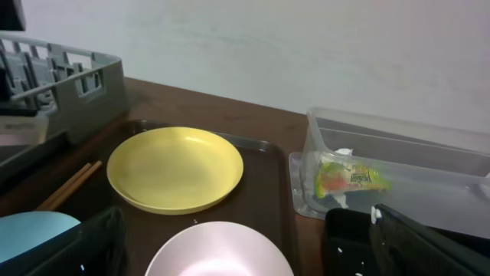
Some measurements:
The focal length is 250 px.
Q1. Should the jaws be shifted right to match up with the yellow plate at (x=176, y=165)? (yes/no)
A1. no

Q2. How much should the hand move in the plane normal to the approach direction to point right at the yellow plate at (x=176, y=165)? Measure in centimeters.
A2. left by 10.1 centimeters, down by 12.2 centimeters

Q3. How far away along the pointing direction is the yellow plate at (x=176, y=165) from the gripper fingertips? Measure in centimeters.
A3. roughly 24.8 centimeters

